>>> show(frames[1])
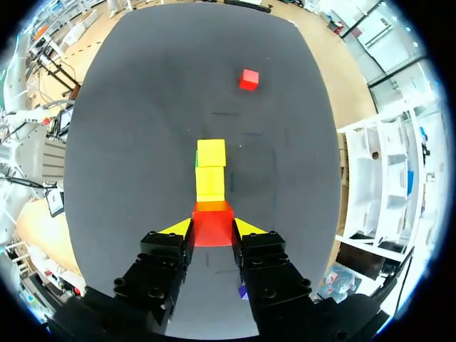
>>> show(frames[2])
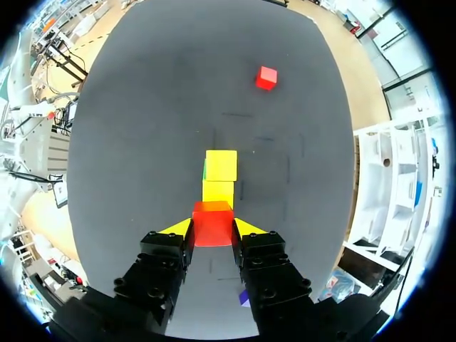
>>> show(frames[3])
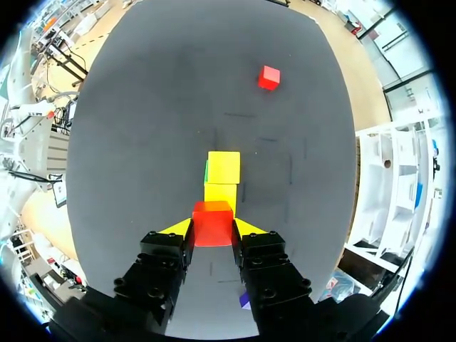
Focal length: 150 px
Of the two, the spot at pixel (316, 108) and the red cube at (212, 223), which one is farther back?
The spot at pixel (316, 108) is the more distant one.
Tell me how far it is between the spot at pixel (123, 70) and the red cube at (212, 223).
Straight line: 330 millimeters.
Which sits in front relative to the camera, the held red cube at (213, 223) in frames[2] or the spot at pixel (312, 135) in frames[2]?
The held red cube at (213, 223) in frames[2].
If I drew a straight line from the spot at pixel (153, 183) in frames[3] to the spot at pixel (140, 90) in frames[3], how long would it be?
I get 171 millimeters.
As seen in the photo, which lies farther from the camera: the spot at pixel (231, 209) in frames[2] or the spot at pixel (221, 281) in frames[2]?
The spot at pixel (221, 281) in frames[2] lies farther out.
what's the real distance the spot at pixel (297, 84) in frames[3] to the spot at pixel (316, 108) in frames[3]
Estimated: 62 millimeters.
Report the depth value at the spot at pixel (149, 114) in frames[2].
Approximately 229 millimeters.
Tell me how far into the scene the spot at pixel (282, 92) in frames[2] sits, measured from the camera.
It's about 243 millimeters away.
